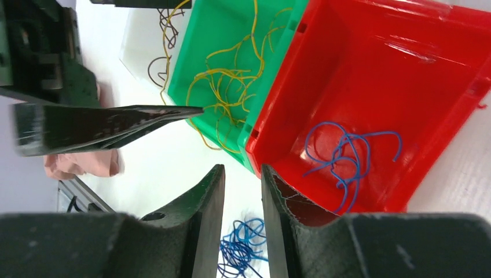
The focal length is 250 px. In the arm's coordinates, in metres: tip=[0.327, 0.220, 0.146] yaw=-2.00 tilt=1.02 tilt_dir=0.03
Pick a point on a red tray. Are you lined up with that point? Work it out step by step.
Red tray: pixel (385, 69)
Where the gripper would land, going straight down: (318, 154)
Offset right in the picture ≈ 0.060 m
Offset up in the picture ≈ 0.077 m
Picture right, in the arm's axes = (cos(yaw), sin(yaw)) = (cos(-2.00), sin(-2.00)) = (-0.416, -0.909)
Picture up, in the arm's axes = (-sin(yaw), cos(yaw)) = (0.909, -0.416)
Move = offset right × picture right + offset up × picture up = 0.060 × (-0.416, -0.909) + 0.077 × (0.909, -0.416) = (0.045, -0.087) m
Goal = tip + move = (0.327, 0.220) + (0.045, -0.087) = (0.372, 0.133) m
Distance to move = √(0.045² + (-0.087)²) = 0.098 m
Lined up (within 0.02 m)? 0.098 ≥ 0.02, so no
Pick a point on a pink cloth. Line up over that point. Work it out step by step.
Pink cloth: pixel (98, 163)
Where the gripper would land, going straight down: (318, 154)
Offset right in the picture ≈ -0.415 m
Offset up in the picture ≈ -0.035 m
Picture right, in the arm's axes = (cos(yaw), sin(yaw)) = (cos(-2.00), sin(-2.00)) = (-0.416, -0.909)
Picture up, in the arm's axes = (-sin(yaw), cos(yaw)) = (0.909, -0.416)
Move = offset right × picture right + offset up × picture up = -0.415 × (-0.416, -0.909) + (-0.035) × (0.909, -0.416) = (0.141, 0.392) m
Goal = tip + move = (0.327, 0.220) + (0.141, 0.392) = (0.468, 0.612) m
Distance to move = √(0.141² + 0.392²) = 0.417 m
Lined up before the move (within 0.02 m)? 0.417 ≥ 0.02, so no
